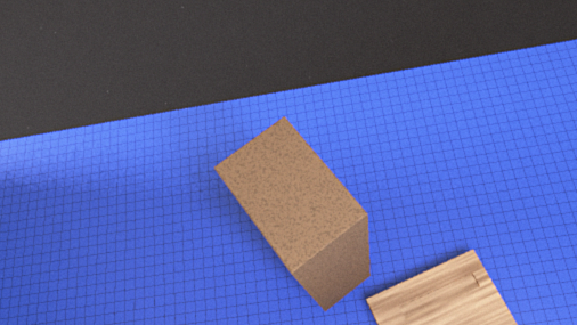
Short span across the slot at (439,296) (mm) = 14
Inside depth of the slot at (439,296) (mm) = 4
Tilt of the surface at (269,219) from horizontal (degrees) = 0
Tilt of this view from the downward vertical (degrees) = 24
